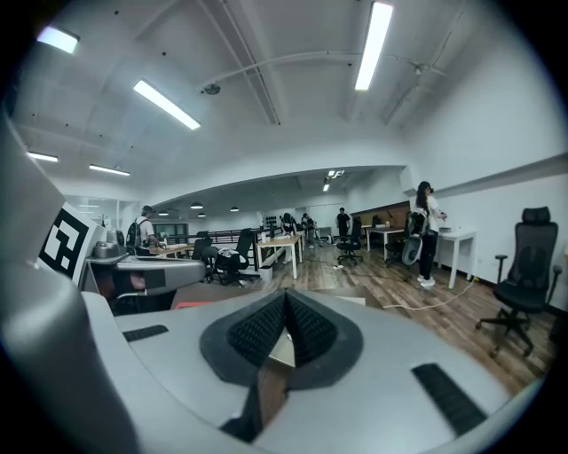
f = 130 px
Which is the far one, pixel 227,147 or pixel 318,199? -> Pixel 318,199, it's more distant.
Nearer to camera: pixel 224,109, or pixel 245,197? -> The closer one is pixel 224,109.
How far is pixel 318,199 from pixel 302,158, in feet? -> Close to 10.8 ft.
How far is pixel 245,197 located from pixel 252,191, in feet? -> Close to 1.3 ft.
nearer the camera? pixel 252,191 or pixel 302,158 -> I'd say pixel 302,158.
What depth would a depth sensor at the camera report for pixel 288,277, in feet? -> Estimated at 8.6 ft.
